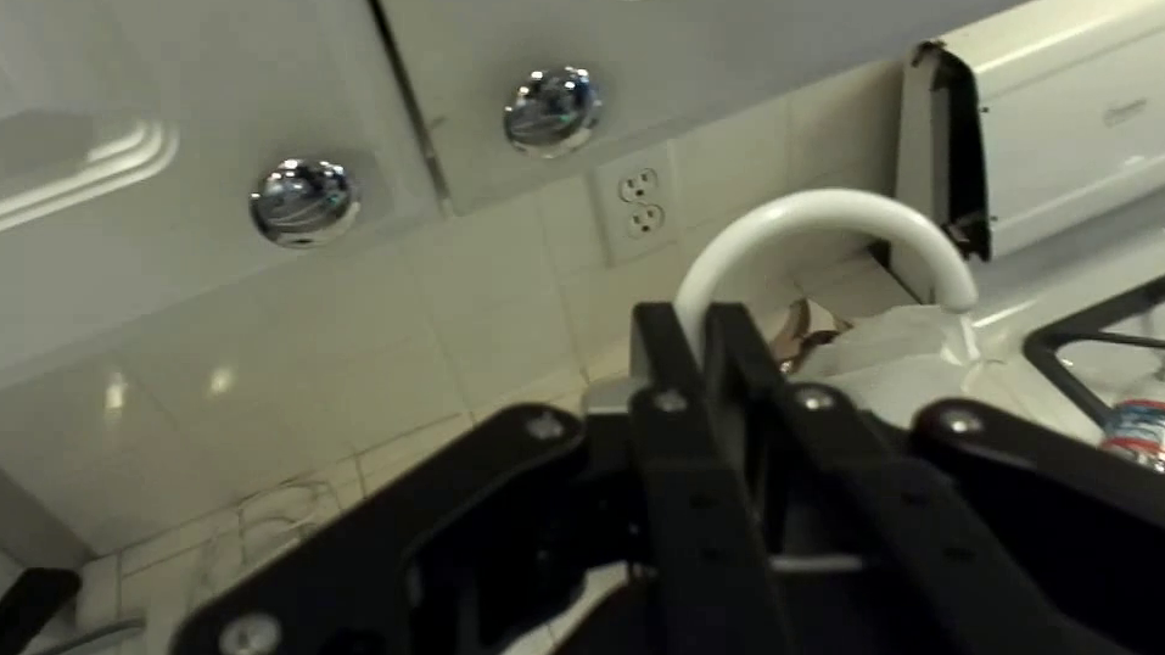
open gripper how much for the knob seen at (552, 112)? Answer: ~0.030 meters.
